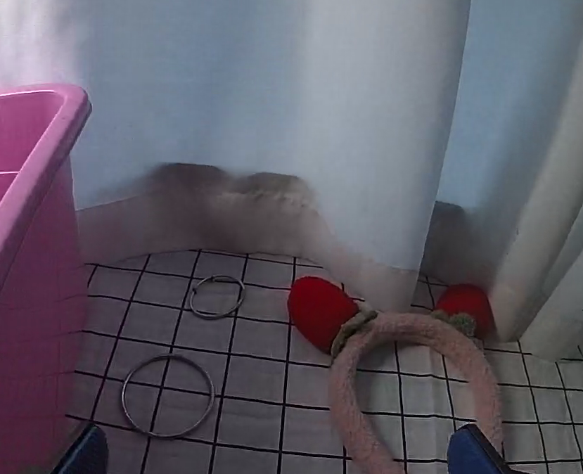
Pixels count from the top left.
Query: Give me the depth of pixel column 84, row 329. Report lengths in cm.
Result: Around 32.9 centimetres.
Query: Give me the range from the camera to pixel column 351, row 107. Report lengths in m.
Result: 0.288 metres from the camera.
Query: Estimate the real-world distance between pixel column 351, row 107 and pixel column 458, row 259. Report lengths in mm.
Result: It's about 206 millimetres.
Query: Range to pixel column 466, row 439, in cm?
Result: Roughly 9.3 centimetres from the viewpoint.
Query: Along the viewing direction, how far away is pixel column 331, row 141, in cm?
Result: I'd say 32.2 centimetres.
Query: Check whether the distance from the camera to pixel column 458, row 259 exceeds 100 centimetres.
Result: No
